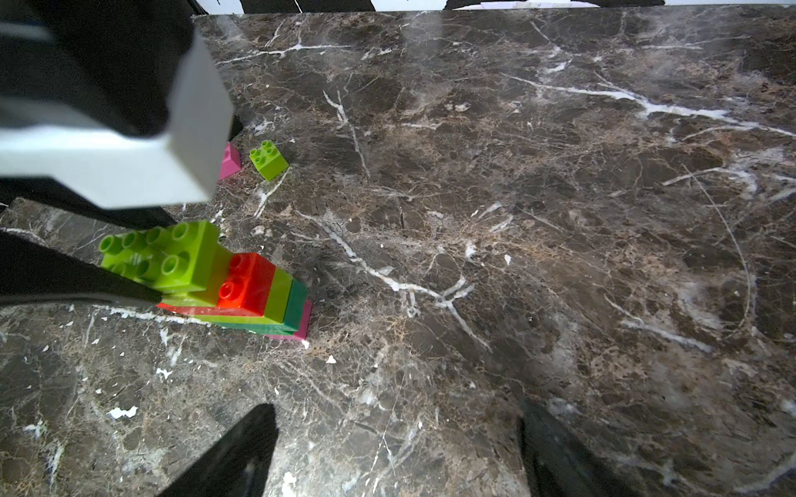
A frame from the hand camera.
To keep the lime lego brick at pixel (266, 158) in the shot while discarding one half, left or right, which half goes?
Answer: Right
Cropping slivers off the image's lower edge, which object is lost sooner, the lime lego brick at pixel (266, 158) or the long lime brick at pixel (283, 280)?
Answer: The long lime brick
